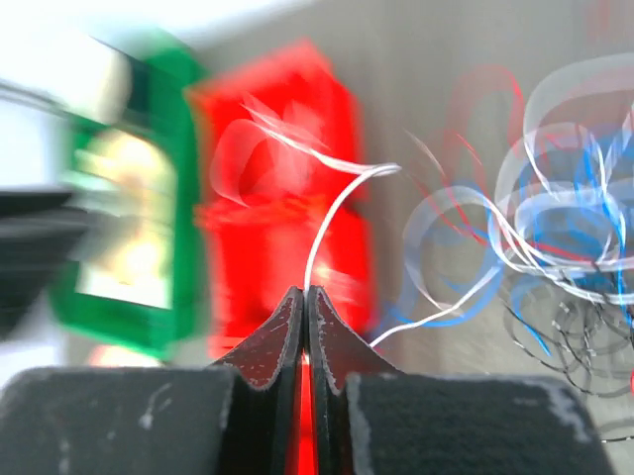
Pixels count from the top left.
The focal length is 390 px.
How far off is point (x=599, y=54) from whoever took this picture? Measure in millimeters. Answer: 273 mm
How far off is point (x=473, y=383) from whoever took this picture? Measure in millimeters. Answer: 33 mm
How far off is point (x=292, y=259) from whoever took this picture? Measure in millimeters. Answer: 412 mm
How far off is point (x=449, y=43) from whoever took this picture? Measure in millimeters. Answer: 328 mm
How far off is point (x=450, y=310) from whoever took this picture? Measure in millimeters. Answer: 328 mm
